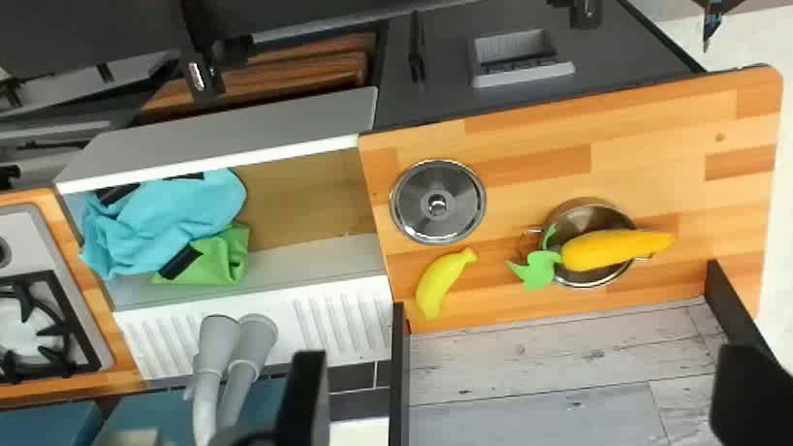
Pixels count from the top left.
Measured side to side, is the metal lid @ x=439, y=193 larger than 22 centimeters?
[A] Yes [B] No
B

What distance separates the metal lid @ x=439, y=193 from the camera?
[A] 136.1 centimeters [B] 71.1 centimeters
B

